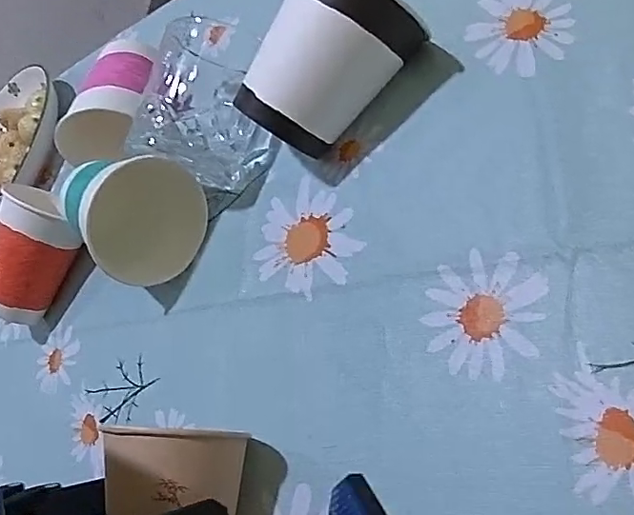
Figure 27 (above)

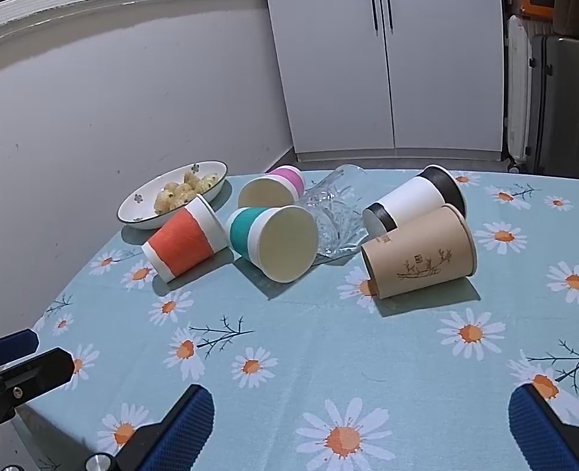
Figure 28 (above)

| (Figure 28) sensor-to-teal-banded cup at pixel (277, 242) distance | 13.8 in |
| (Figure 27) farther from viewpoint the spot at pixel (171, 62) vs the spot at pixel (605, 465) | the spot at pixel (171, 62) |
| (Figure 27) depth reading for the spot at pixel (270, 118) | 11.0 in |
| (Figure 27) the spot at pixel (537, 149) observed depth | 9.7 in |
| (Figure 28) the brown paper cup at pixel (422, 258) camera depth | 11.1 in |
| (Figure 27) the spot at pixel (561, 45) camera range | 10.1 in |
